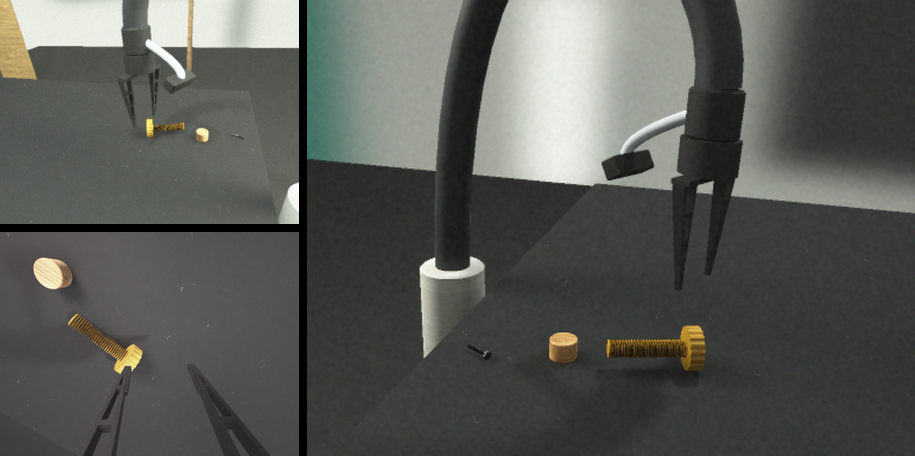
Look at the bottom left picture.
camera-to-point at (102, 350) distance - 9 inches
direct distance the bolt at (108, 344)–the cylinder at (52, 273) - 4 inches
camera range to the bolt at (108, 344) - 7 inches
